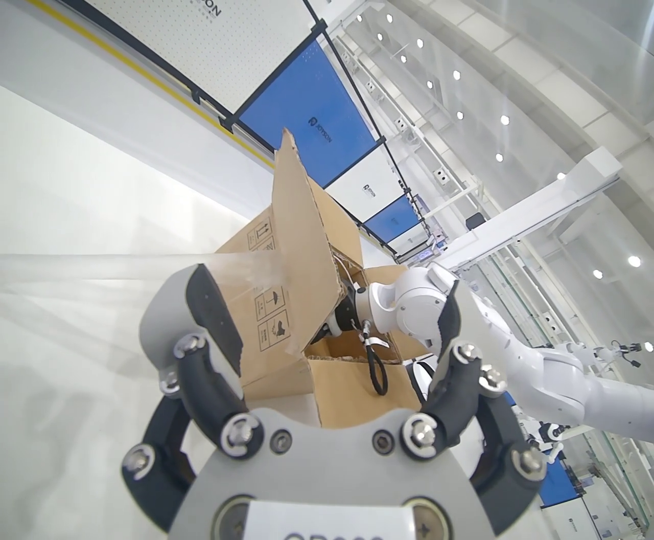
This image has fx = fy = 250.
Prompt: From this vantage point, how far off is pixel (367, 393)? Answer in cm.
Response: 30.6 centimetres.

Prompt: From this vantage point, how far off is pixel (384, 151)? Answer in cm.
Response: 309.4 centimetres.

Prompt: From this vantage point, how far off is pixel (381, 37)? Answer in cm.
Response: 663.7 centimetres.

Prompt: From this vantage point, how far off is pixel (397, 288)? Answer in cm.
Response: 35.9 centimetres.

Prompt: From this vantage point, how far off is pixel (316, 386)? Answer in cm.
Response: 23.9 centimetres.

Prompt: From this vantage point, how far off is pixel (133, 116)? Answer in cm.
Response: 128.5 centimetres.

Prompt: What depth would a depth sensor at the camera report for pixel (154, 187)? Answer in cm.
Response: 40.2 centimetres.

